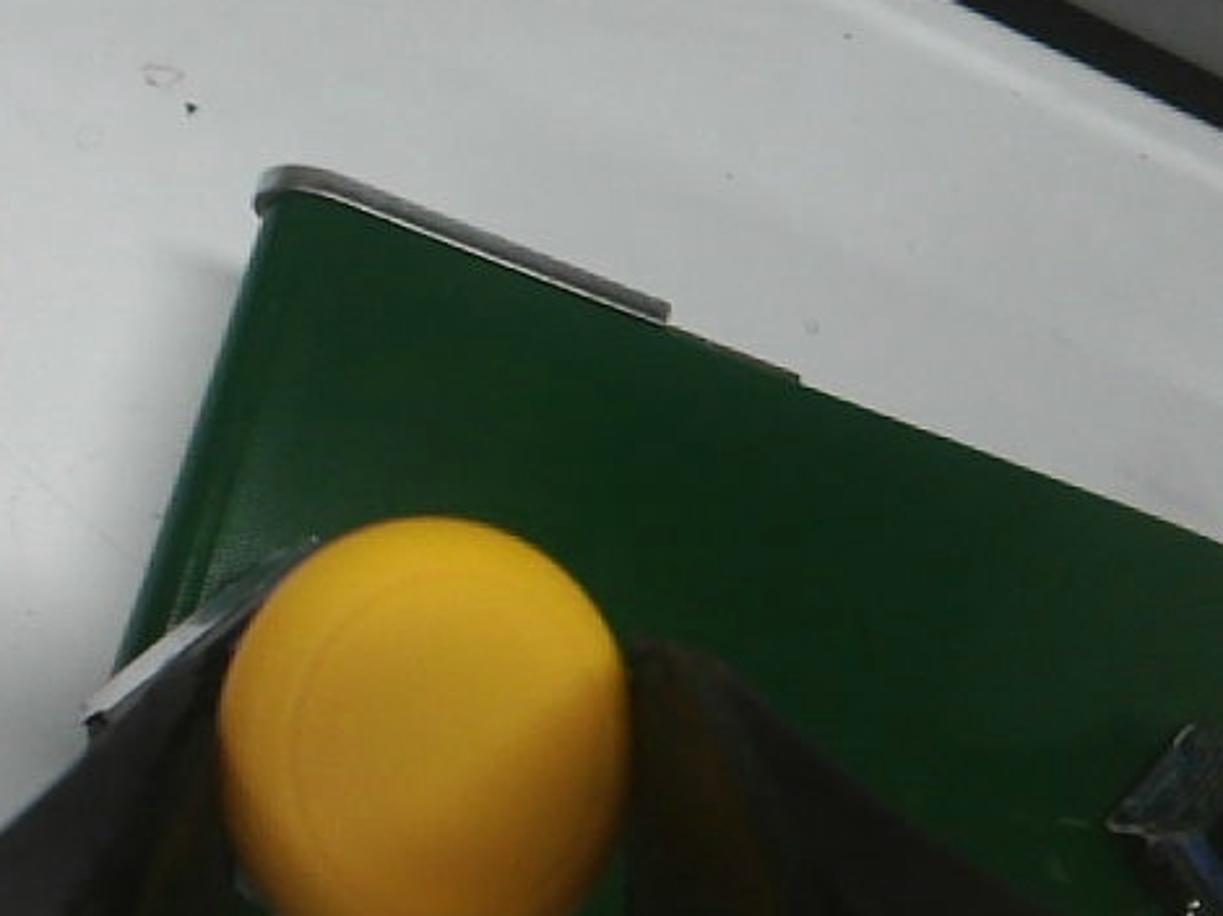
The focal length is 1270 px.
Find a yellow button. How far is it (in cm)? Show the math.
Location: (420, 745)
Edge pixels: (219, 752), (628, 752)
Apparent size = 628 - 219 = 409 px
Physical size ≈ 3.7 cm
Distance = focal length × physical size / apparent size = 1270 × 3.7 / 409 = 11.5 cm
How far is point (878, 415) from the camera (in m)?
0.26
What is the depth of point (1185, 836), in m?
0.26
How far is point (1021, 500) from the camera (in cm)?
27.0
